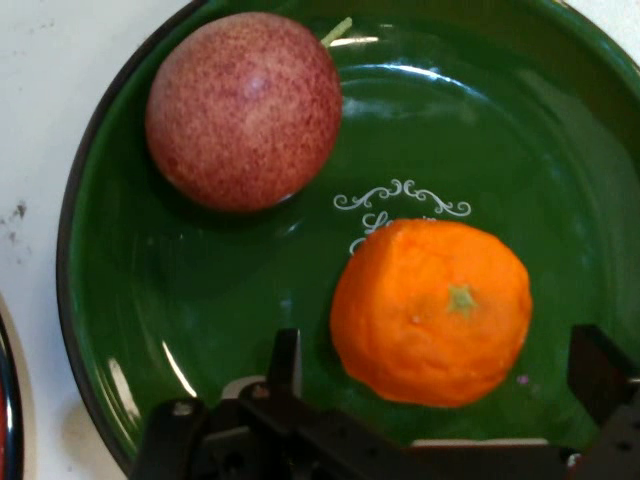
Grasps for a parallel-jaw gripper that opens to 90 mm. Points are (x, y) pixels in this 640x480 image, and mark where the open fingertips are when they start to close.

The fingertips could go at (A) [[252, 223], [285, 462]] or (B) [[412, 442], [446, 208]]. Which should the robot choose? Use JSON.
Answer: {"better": "B", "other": "misses"}

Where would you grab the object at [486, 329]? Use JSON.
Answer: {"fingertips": [[370, 203], [467, 432]]}

